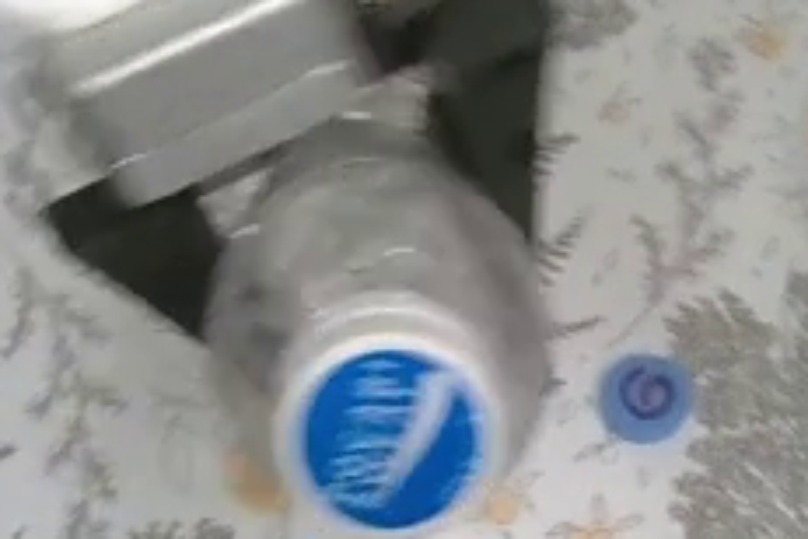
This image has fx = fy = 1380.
<question>which is narrower irl: the blue label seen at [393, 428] or the blue cap seen at [645, 386]?</question>
<answer>the blue label</answer>
<question>If you use the blue label as a reference, is the blue cap seen at [645, 386] on the left or the right in the photo?</question>
<answer>right</answer>
<question>Would getting the blue cap seen at [645, 386] to the blue label involve moving it closer to the camera or farther from the camera?</question>
<answer>closer</answer>
